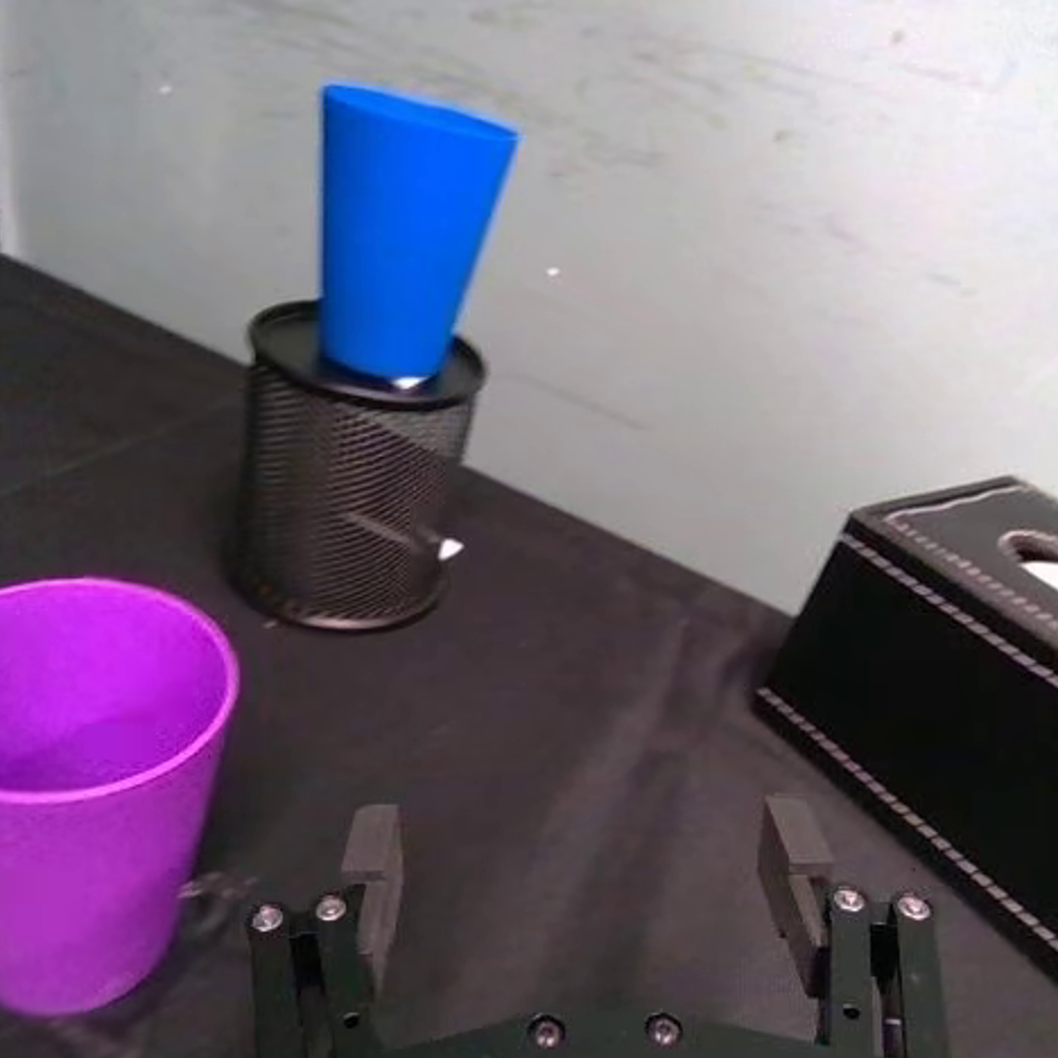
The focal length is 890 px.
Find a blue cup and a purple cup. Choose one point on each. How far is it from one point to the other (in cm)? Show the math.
Blue cup: pixel (414, 168), depth ≈ 25.9 cm
Purple cup: pixel (48, 722), depth ≈ 20.9 cm
Offset across the image ≈ 17.2 cm
Depth offset = 25.9 - 20.9 = 5.0 cm
Distance = √(offset across the image² + depth offset²) = √(17.2² + 5.0²) = 17.9 cm
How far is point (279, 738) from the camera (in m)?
0.285
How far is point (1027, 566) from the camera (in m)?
0.313
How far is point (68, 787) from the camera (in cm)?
22.0
